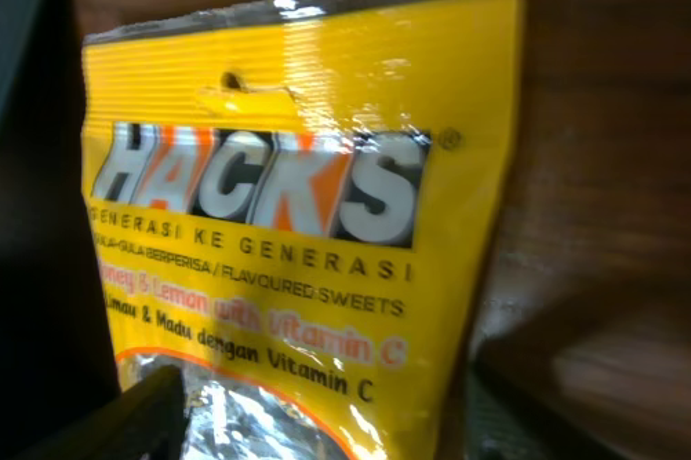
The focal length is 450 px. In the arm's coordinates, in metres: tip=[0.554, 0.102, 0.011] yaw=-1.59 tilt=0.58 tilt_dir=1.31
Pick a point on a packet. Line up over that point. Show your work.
Packet: pixel (297, 251)
Spot straight below the gripper: (317, 399)
Gap right in the picture ≈ -0.007 m
Gap up in the picture ≈ 0.032 m
Picture right, in the arm's axes = (cos(yaw), sin(yaw)) = (cos(-1.59), sin(-1.59)) = (-0.019, -1.000)
Picture up, in the arm's axes = (-sin(yaw), cos(yaw)) = (1.000, -0.019)
Move = gap right × picture right + gap up × picture up = -0.007 × (-0.019, -1.000) + 0.032 × (1.000, -0.019) = (0.032, 0.006) m
Target = tip + move = (0.554, 0.102) + (0.032, 0.006) = (0.586, 0.108) m
Length of the move = √(0.032² + 0.006²) = 0.033 m
Already lined up (within 0.02 m)? 0.033 ≥ 0.02, so no
